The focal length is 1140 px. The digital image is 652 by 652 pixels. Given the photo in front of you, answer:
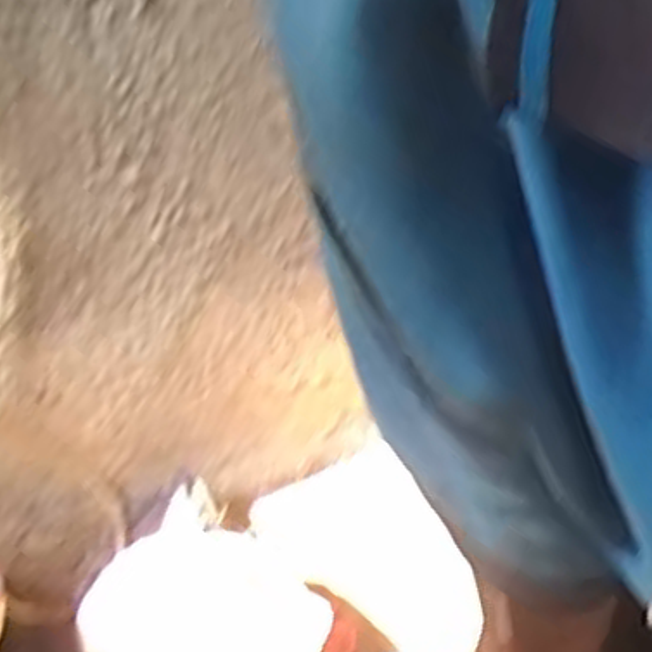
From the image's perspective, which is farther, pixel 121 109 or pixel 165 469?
pixel 165 469

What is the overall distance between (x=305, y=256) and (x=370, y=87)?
4.675ft

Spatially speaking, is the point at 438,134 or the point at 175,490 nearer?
the point at 438,134

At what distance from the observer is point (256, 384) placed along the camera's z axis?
1.725 metres

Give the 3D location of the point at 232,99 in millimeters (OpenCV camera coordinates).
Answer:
(-115, -279, 1437)

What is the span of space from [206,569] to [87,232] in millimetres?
489

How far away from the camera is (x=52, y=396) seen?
5.183ft

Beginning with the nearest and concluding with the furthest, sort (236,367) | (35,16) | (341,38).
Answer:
(341,38)
(35,16)
(236,367)

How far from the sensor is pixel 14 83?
1327 mm

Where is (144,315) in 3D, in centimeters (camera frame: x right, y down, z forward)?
(-24.7, -1.3, 156.9)

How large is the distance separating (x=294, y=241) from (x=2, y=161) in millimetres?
427

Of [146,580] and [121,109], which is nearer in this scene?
[121,109]

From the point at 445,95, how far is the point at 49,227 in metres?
1.255

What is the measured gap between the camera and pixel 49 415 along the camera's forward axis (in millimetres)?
1589

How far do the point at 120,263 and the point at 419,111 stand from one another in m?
1.315

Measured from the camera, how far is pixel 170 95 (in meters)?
1.394

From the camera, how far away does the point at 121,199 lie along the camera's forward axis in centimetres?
144.0

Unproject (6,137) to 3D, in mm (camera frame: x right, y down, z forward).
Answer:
(-367, -216, 1347)

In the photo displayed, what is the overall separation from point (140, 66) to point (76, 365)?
1.421ft

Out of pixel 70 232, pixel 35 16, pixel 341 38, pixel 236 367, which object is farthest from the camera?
pixel 236 367

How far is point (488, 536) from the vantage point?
0.334 metres

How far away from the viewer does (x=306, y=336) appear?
1728 mm

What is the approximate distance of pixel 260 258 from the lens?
1609 millimetres
